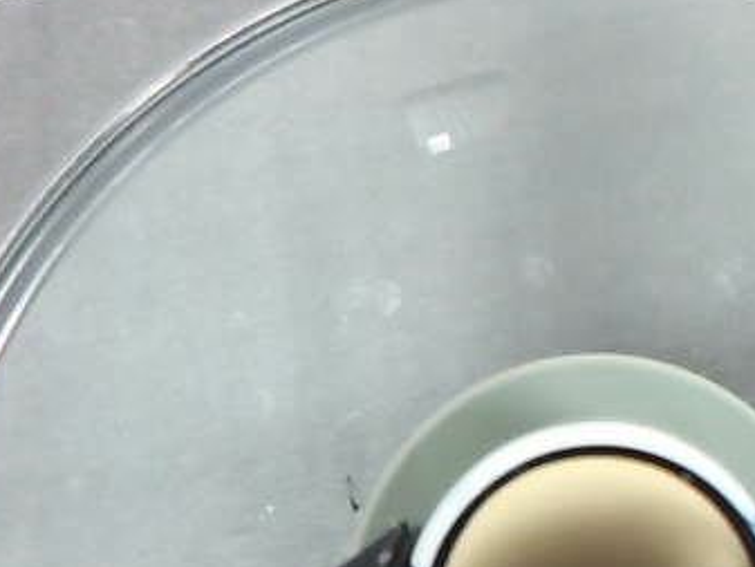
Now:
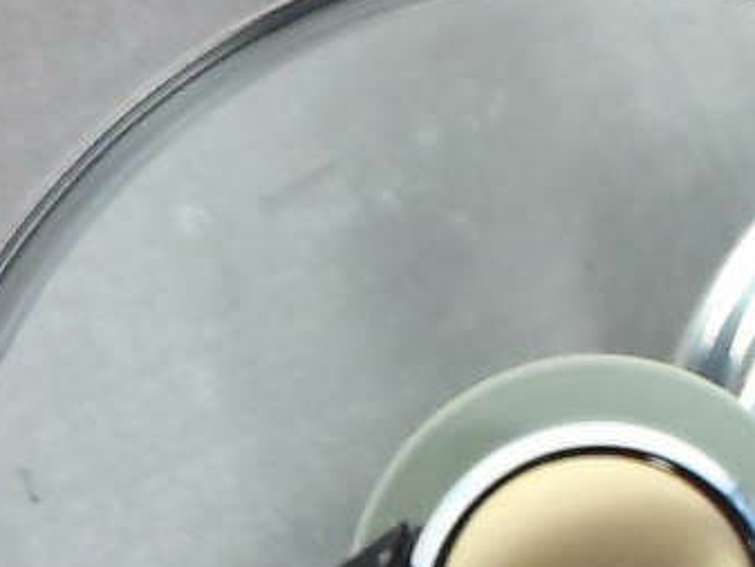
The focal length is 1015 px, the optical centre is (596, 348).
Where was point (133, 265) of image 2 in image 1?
[473, 303]
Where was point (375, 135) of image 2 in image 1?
[716, 220]
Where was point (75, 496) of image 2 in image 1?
hidden
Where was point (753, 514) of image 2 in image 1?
moved
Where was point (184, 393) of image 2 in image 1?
hidden
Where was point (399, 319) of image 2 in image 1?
hidden
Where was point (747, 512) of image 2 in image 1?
moved
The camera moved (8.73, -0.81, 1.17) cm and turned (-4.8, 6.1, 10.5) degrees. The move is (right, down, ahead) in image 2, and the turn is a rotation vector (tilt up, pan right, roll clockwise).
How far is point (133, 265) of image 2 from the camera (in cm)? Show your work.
Same point in image 1: (473, 303)
Lens distortion: small
Without the rotation = (473, 303) rotated by (4.8, -6.1, -10.5) degrees = (347, 250)
Shift in x = 347 - 133 = 214 px
Pixels from centre = 347 - 596 = -249 px
Depth = (focal length * move right - pixels from centre * move ahead) / shift = (1015 * 8.73 - (-249) * 1.17) / 214 = (8860.95 - (-291.33)) / 214 = 9152.28 / 214 = 42.8 cm
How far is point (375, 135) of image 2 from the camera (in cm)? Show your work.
Same point in image 1: (716, 220)
Lens distortion: small
Without the rotation = (716, 220) rotated by (4.8, -6.1, -10.5) degrees = (576, 124)
Shift in x = 576 - 375 = 201 px
Pixels from centre = 576 - 596 = -20 px
Depth = (focal length * move right - pixels from centre * move ahead) / shift = (1015 * 8.73 - (-20) * 1.17) / 201 = (8860.95 - (-23.4)) / 201 = 8884.35 / 201 = 44.2 cm
